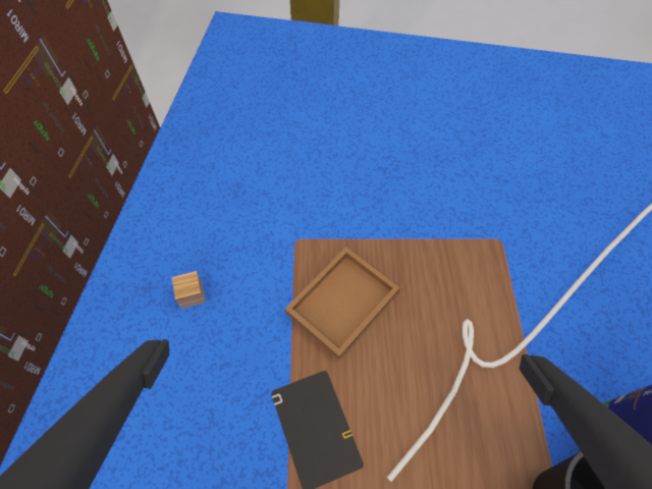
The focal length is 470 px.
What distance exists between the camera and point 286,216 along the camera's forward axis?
507 mm

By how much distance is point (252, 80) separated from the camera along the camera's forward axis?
0.608 metres

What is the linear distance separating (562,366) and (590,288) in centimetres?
9.0

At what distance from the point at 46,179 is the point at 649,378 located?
0.741 meters

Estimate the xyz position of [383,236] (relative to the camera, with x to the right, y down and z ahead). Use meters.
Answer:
(0.060, -0.008, 0.496)

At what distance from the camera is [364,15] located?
82.77 inches

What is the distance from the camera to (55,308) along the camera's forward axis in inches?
27.74

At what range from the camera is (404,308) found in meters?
0.457

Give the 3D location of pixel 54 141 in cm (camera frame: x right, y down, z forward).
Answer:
(-38.0, -14.4, 64.1)

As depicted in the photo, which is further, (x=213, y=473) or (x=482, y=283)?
(x=482, y=283)

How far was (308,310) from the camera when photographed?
45.1 centimetres

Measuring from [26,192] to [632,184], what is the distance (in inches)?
29.19

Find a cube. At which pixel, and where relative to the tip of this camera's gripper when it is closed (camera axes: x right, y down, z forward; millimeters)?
(188, 289), offset (-135, 11, 303)

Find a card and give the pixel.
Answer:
(316, 431)

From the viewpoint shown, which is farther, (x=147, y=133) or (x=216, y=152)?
(x=147, y=133)

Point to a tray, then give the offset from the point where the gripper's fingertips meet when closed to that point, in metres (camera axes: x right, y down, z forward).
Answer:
(341, 302), offset (0.010, 0.025, 0.322)

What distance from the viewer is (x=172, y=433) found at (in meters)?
0.397

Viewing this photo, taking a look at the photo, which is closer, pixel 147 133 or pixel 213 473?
pixel 213 473

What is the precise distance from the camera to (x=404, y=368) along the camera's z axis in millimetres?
428

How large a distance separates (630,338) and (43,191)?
721 mm
